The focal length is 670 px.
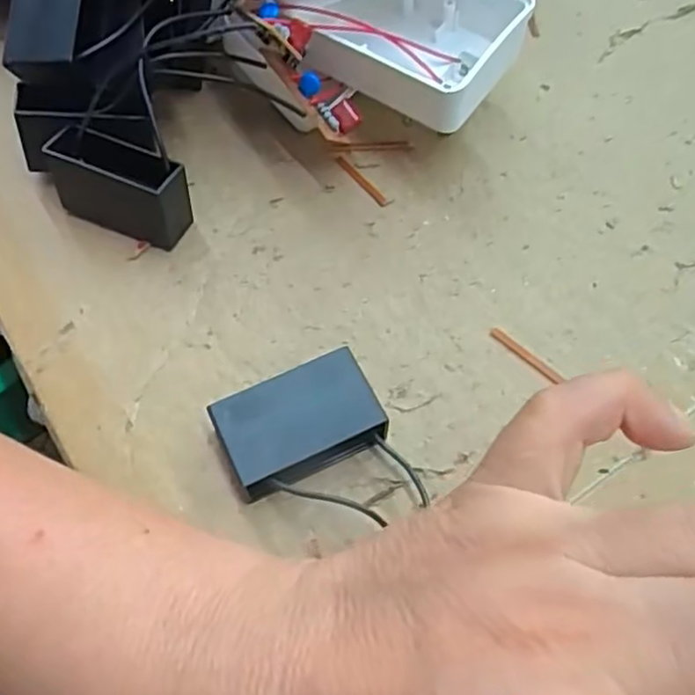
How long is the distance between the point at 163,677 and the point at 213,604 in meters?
0.016

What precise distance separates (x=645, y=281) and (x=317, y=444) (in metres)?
0.138

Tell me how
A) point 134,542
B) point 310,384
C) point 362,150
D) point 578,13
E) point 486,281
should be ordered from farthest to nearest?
point 578,13 → point 362,150 → point 486,281 → point 310,384 → point 134,542

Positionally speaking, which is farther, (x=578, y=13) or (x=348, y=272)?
(x=578, y=13)

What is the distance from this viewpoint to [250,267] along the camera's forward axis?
24.9 cm

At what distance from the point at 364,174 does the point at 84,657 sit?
0.654 feet

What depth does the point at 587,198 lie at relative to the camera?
265 millimetres

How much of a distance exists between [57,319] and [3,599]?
117mm

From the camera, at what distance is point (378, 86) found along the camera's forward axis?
0.252 metres

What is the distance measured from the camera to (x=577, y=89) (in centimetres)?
29.4

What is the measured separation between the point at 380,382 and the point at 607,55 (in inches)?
7.83

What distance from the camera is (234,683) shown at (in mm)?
128

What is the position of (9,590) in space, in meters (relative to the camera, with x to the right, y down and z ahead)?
(-0.073, 0.052, 0.144)

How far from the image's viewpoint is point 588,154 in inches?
10.86

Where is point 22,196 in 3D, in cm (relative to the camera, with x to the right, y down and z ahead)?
(-13.0, -6.0, 26.7)

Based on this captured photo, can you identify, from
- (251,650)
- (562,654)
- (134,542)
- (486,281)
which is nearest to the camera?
(562,654)

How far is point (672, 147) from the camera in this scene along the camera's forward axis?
0.277 m

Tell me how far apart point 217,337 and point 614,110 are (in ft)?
0.643

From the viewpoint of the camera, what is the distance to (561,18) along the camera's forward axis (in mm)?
318

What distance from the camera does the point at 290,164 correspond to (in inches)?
10.81

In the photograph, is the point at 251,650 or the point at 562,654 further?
the point at 251,650

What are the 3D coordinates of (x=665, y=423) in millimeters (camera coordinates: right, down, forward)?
(67, 16, 140)

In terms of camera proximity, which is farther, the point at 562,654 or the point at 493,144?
the point at 493,144
